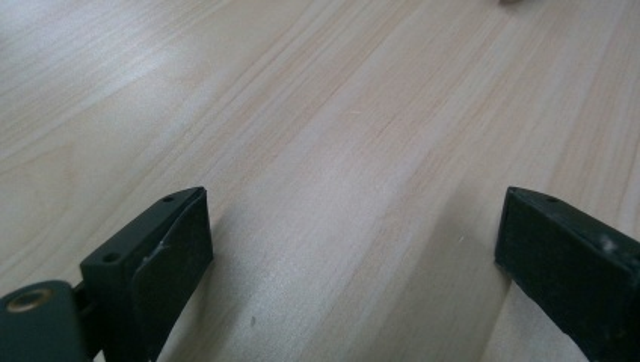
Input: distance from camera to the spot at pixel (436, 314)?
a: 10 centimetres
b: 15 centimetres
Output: a
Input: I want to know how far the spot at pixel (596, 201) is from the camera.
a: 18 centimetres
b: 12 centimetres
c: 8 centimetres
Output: b
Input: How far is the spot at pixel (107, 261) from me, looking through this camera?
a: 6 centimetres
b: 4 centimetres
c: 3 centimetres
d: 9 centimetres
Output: a
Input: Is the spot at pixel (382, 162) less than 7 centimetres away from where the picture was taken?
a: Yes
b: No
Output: b
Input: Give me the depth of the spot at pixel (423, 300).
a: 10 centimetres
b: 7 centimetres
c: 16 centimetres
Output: a
